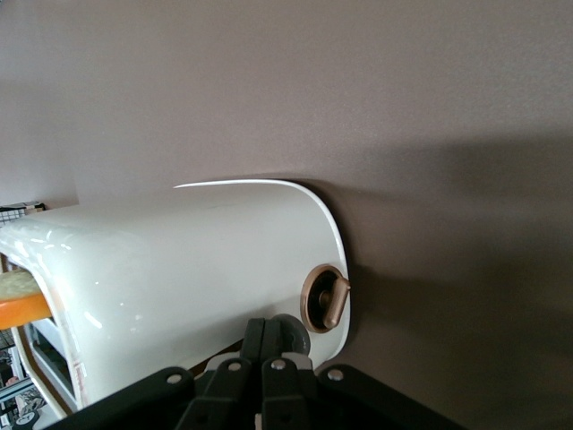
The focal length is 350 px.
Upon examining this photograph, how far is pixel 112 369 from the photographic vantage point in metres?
0.136

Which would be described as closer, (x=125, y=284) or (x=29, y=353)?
(x=125, y=284)

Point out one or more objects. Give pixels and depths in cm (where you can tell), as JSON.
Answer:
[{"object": "bronze dial", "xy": [327, 300], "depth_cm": 20.1}, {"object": "button", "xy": [291, 334]}]

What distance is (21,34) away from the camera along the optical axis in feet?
2.124

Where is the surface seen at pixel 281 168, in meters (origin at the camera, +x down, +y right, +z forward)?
(-0.035, -0.007, 0.260)

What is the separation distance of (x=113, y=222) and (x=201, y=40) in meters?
0.204

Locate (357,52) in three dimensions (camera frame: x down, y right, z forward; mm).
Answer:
(-96, 40, 202)

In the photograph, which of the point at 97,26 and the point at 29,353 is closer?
the point at 29,353

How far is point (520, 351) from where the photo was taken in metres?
0.173

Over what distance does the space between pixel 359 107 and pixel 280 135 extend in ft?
0.224

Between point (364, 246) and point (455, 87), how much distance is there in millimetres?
105

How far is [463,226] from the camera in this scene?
18.1cm

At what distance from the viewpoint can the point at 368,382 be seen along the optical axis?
9.9 centimetres

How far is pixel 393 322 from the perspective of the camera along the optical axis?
22.1 cm

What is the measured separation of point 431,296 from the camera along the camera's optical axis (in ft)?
0.657

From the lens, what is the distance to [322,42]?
0.216 m

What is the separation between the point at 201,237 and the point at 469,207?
136 mm

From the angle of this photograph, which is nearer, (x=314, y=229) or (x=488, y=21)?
(x=488, y=21)
